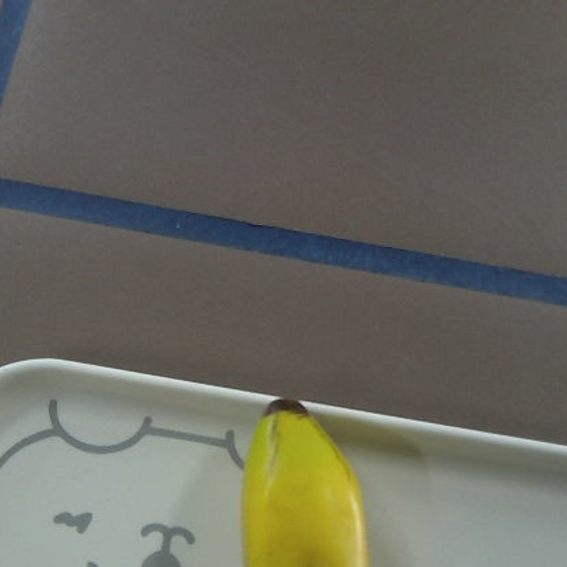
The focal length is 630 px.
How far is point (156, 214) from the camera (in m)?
0.21
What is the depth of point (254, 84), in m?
0.22
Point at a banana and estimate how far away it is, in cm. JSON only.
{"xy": [304, 532], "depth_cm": 15.5}
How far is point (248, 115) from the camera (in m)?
0.22
